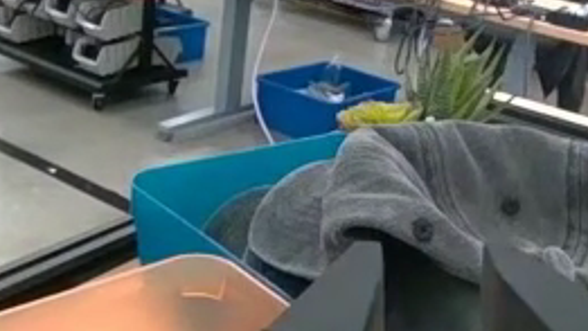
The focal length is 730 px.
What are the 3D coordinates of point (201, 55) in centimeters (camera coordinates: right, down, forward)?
(-47.9, -58.7, 393.5)

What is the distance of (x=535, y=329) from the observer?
77 millimetres

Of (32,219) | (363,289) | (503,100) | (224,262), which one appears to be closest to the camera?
(363,289)

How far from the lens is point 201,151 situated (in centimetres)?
302.1

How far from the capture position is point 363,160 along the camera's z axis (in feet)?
0.986

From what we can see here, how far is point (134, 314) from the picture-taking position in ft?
1.154

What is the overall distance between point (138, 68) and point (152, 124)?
1.223 ft

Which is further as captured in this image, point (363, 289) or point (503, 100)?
point (503, 100)

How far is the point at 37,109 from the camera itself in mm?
3237

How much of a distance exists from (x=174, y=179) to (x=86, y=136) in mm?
2722

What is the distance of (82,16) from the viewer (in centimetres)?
326.8

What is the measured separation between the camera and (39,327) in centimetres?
33.9

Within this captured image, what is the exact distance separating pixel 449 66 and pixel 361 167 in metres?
0.286

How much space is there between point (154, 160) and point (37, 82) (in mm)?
999

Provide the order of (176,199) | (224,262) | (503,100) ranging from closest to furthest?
(224,262)
(176,199)
(503,100)

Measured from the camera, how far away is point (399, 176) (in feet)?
0.956

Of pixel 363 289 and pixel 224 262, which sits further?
pixel 224 262

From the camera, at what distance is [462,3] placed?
2130mm

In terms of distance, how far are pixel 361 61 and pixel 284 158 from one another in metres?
3.728

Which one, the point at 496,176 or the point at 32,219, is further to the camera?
the point at 32,219

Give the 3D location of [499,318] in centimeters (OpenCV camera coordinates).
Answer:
(2.6, 1.9, 9.0)

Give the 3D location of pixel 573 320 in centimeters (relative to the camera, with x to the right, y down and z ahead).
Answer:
(2.9, 1.6, 7.4)
